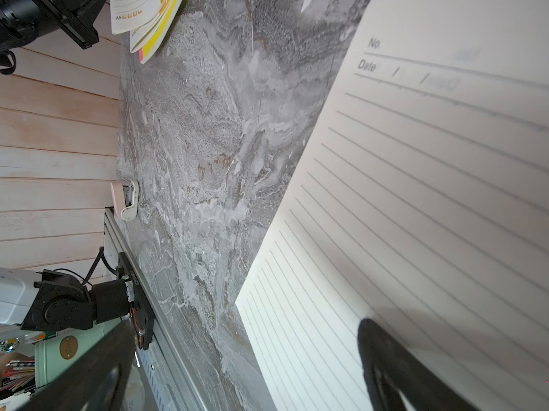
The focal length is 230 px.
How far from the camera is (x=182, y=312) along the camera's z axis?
0.903ft

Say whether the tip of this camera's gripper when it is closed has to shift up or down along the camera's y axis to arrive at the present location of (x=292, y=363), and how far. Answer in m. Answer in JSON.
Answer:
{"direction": "down", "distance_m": 0.049}

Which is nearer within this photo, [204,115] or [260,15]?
[260,15]

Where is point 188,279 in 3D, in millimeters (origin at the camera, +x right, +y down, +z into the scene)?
(-102, 81, 260)

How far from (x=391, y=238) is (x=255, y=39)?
158 millimetres

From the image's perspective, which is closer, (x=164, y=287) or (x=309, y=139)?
(x=309, y=139)

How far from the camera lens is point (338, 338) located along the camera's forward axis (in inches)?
5.29

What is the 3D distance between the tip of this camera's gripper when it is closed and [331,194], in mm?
80

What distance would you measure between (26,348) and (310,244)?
84.9 centimetres

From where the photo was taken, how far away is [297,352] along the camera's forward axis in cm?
15.5

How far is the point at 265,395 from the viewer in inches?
7.01

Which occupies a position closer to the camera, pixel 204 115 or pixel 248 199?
pixel 248 199

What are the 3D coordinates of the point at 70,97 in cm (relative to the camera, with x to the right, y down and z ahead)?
(-46.0, -22.9, 46.3)

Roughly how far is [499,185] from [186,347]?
307 mm

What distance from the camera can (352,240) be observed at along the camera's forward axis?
0.13 metres

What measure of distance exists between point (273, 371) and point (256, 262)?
0.07m

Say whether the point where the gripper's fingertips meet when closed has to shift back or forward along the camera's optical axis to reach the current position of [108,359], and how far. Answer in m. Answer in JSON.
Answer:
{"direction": "back", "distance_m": 0.024}

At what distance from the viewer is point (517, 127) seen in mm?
88

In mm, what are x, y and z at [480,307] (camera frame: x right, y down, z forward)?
(76, 36, 96)

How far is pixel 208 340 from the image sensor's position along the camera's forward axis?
0.23m

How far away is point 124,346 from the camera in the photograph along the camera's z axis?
81 mm

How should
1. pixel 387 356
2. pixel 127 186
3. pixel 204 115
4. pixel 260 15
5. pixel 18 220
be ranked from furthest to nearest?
1. pixel 18 220
2. pixel 127 186
3. pixel 204 115
4. pixel 260 15
5. pixel 387 356

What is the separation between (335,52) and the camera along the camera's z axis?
0.13m

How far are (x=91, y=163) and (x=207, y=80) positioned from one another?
1.669ft

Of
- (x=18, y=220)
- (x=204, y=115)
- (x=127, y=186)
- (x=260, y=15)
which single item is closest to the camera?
(x=260, y=15)

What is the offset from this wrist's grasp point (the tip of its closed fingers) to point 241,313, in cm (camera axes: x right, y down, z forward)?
(-1.8, 3.6, 9.9)

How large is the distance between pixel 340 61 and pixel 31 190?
0.69 meters
